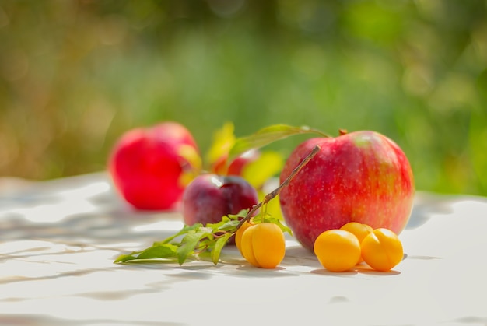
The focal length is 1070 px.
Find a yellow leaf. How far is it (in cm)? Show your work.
Position in the image: (221, 143)
Edges: (210, 166), (232, 123)
Apparent span = sqrt((232 - 210)^2 + (166 - 123)^2) = 48 px
Physical span ≈ 3.3 cm
Depth = focal length * physical span / apparent span = 1070 * 3.3 / 48 = 73.6 cm
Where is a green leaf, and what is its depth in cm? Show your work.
Position in the image: (268, 138)
Edges: (230, 148), (327, 134)
Apparent span = sqrt((327 - 230)^2 + (148 - 134)^2) = 98 px
Physical span ≈ 5.9 cm
Depth = focal length * physical span / apparent span = 1070 * 5.9 / 98 = 64.4 cm
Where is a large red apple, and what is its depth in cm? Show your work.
Position in the image: (348, 185)
Edges: (281, 199), (411, 171)
Apparent span = sqrt((411 - 281)^2 + (199 - 171)^2) = 133 px
Physical span ≈ 7.8 cm
Depth = focal length * physical span / apparent span = 1070 * 7.8 / 133 = 62.8 cm
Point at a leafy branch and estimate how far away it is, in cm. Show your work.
Position in the image: (210, 231)
Edges: (115, 262), (319, 148)
Apparent span = sqrt((319 - 115)^2 + (262 - 148)^2) = 234 px
Physical span ≈ 12.5 cm
Depth = focal length * physical span / apparent span = 1070 * 12.5 / 234 = 57.2 cm
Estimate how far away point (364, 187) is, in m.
0.62
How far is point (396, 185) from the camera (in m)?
0.63
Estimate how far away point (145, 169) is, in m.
0.81
